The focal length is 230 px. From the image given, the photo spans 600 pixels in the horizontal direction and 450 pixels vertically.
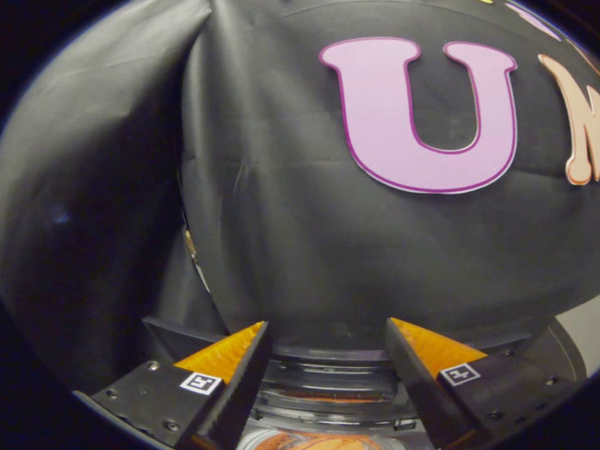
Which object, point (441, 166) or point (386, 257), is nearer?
point (441, 166)

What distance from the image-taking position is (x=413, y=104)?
0.862ft

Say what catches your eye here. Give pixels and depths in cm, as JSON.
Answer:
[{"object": "black booth cloth", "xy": [310, 247], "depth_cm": 38.8}]

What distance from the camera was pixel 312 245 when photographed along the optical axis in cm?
38.7

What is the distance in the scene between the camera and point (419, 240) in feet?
1.099

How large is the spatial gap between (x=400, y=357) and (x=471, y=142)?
1.107 ft

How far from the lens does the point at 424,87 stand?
9.57 inches

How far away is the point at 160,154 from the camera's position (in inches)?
11.98

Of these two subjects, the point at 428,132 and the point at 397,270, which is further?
the point at 397,270

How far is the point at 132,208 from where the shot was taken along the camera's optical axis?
275 millimetres

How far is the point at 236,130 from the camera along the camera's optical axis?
1.100 ft

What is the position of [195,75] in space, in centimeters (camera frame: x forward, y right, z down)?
(28.8, -19.4, -29.4)

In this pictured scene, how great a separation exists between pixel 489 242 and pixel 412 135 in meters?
0.243

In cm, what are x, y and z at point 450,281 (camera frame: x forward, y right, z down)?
(33.1, 25.9, 11.3)

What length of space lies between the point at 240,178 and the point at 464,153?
0.352 metres

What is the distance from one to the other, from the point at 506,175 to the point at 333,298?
0.386 m

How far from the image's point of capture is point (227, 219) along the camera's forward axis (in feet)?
1.262
